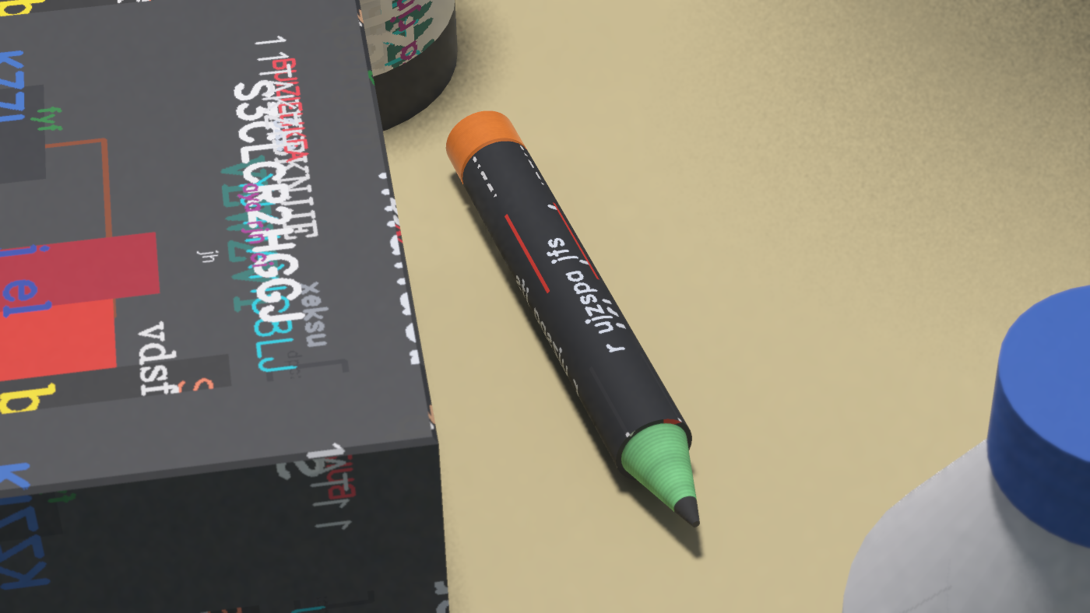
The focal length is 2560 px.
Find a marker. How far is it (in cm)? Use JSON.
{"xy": [575, 310], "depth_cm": 47.5}
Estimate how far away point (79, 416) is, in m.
0.366
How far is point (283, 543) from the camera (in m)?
0.370
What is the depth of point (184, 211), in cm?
39.9
